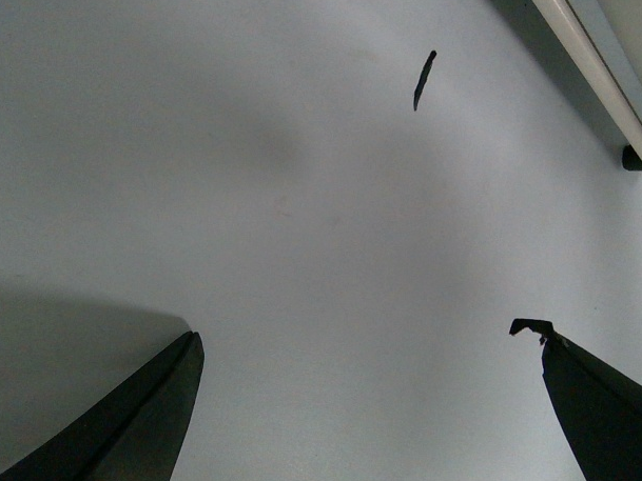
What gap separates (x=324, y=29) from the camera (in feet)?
0.384

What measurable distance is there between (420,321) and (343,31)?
10.0 centimetres

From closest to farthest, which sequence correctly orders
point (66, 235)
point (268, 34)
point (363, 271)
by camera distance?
point (66, 235), point (268, 34), point (363, 271)

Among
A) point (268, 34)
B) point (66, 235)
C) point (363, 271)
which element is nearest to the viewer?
point (66, 235)

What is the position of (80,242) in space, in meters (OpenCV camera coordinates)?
(-0.050, 0.000, 0.087)

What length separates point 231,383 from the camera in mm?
108

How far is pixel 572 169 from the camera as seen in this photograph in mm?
219

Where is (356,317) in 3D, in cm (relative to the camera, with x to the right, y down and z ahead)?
(1.1, 2.4, 13.3)

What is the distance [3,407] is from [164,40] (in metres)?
0.082

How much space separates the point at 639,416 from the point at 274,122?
0.324 ft

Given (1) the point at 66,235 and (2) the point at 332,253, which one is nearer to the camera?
(1) the point at 66,235

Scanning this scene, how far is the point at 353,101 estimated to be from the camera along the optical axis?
125 mm

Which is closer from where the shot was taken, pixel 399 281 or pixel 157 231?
pixel 157 231

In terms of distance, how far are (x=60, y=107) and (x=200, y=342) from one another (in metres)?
0.057

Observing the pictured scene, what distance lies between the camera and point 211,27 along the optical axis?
98 millimetres

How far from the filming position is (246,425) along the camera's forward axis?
0.111 meters

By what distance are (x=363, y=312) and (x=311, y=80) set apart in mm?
72

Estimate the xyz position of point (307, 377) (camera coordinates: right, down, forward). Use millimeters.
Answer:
(-4, 40, 123)

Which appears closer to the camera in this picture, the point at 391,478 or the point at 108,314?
the point at 108,314

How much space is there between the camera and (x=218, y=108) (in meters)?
0.102

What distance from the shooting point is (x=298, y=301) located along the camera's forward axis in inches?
4.71

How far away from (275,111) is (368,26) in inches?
1.69

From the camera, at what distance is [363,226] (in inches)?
5.21
